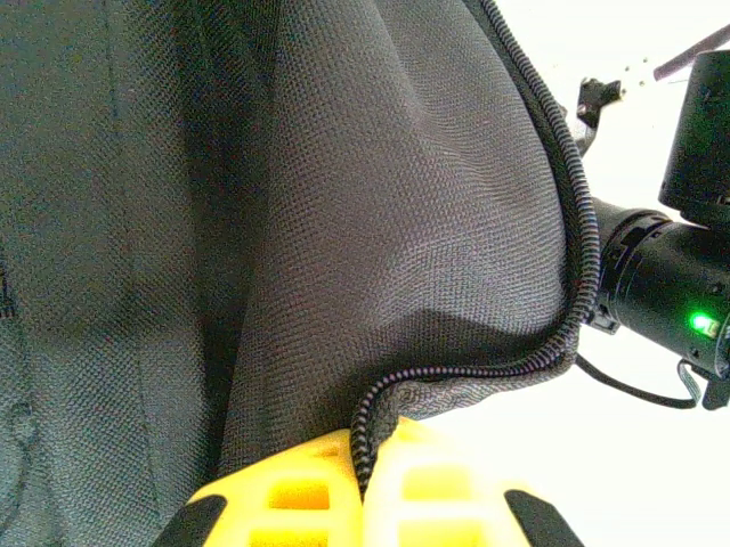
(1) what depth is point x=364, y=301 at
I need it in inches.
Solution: Roughly 3.7 inches from the viewpoint.
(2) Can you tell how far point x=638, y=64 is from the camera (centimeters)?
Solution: Maybe 54.0 centimeters.
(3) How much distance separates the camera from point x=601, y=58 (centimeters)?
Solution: I'd estimate 47.9 centimeters.
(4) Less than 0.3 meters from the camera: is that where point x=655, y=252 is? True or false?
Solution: true
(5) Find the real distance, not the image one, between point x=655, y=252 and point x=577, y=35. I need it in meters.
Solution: approx 0.341 meters
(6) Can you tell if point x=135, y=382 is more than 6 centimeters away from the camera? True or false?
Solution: true
